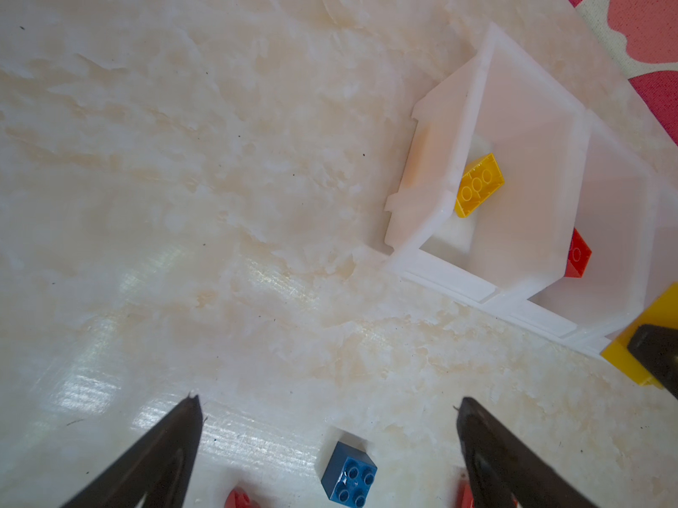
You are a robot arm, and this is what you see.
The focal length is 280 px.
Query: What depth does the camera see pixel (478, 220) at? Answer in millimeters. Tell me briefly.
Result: The distance between the lens and pixel (478, 220) is 301 mm.
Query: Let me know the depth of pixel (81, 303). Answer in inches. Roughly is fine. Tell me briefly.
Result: The z-distance from the camera to pixel (81, 303) is 7 in.
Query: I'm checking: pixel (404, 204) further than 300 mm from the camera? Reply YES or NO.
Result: NO.
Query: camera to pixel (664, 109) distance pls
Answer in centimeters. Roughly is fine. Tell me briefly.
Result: The estimated depth of pixel (664, 109) from the camera is 49 cm.
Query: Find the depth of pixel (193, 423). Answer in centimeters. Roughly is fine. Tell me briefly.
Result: In this image, the depth of pixel (193, 423) is roughly 9 cm.
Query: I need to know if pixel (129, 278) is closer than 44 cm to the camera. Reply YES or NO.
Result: YES.
